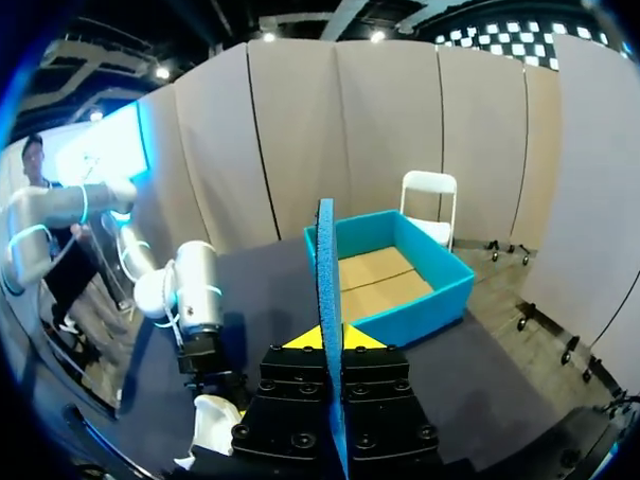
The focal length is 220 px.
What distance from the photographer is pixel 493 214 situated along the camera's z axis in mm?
1595

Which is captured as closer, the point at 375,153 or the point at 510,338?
the point at 510,338

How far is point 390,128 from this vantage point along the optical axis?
5.019 feet

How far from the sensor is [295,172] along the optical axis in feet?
5.171

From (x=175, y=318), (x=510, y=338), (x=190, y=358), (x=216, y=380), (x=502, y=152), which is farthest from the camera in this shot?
(x=502, y=152)

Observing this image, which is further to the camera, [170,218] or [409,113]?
[170,218]

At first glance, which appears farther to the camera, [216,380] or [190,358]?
[216,380]

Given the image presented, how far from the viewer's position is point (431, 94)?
1.303 meters

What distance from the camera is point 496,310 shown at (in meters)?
1.188

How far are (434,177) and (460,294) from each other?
133.7 cm

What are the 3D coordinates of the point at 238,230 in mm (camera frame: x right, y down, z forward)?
(-693, -82, 1820)

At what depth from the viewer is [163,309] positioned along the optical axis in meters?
0.358

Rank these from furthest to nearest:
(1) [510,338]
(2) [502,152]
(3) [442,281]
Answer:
1. (2) [502,152]
2. (1) [510,338]
3. (3) [442,281]

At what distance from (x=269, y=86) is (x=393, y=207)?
4.601 ft

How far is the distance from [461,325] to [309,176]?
1.459 m

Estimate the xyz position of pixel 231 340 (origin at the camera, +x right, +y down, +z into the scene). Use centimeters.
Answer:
(-22.9, 25.4, 49.7)

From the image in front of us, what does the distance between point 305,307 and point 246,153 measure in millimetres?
1253

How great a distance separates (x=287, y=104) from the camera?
4.359 ft

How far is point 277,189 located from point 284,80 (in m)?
0.804

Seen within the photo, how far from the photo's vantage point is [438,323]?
417 mm

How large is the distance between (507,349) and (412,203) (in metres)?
1.409

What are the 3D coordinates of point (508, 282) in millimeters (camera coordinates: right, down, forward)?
(1583, 360, 1370)

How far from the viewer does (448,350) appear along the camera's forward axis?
382mm
